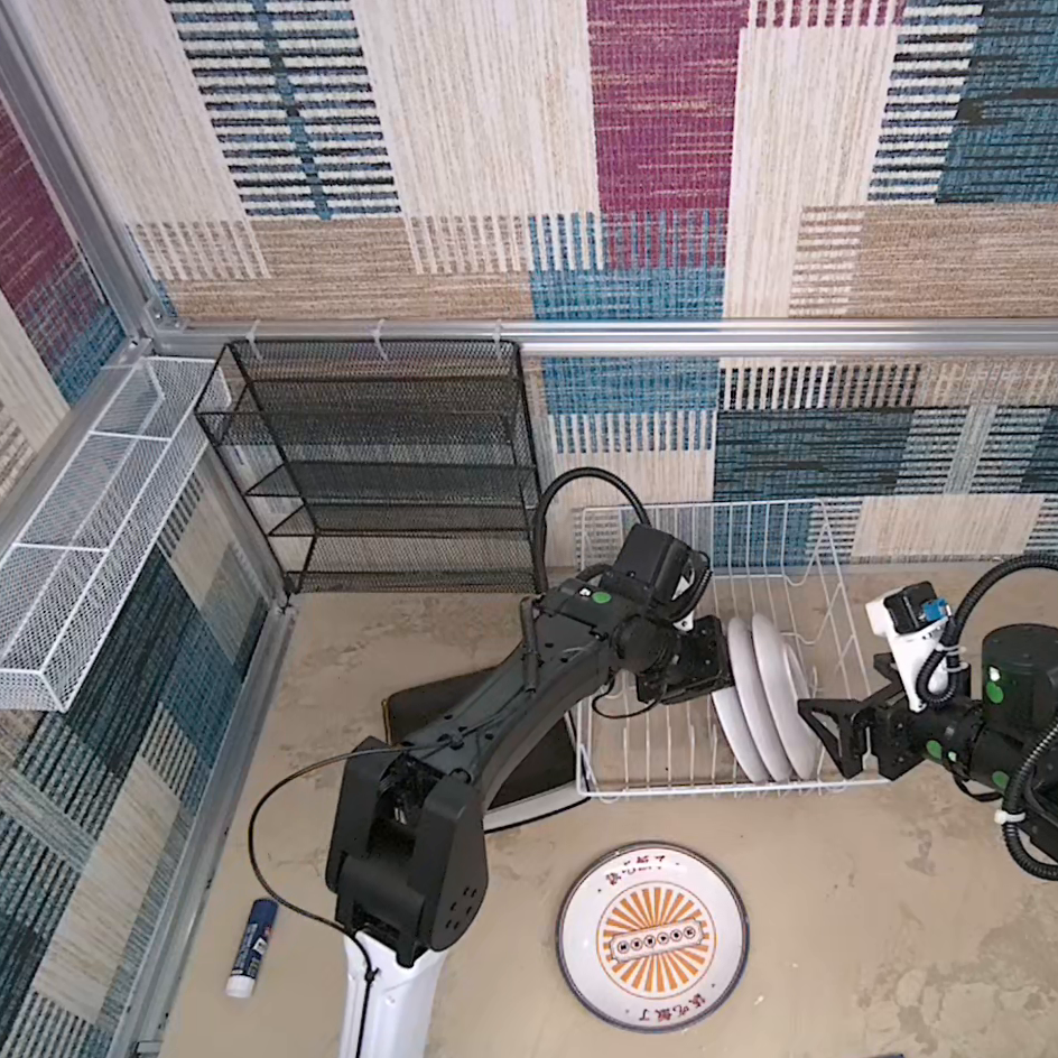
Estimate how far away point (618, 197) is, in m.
0.854
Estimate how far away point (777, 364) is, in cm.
102.2
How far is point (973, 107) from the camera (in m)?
0.796
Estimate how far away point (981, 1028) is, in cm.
83.7
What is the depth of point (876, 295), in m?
0.952
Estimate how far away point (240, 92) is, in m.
0.774
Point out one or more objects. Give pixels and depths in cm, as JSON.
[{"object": "black mesh shelf rack", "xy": [339, 449], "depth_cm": 109.7}]
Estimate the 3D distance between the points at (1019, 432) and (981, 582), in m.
0.600
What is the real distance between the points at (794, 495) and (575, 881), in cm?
60.3
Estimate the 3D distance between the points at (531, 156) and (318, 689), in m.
0.681
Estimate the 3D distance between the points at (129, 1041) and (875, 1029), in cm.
76.7
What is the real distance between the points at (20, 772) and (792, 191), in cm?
91.5
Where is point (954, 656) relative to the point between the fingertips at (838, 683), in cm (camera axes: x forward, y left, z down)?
-12.1, -6.0, -2.4
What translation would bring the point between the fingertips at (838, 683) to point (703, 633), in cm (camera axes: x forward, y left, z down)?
7.5, 11.6, -4.6
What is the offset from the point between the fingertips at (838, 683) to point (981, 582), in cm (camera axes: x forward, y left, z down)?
-14.5, -7.0, -7.7
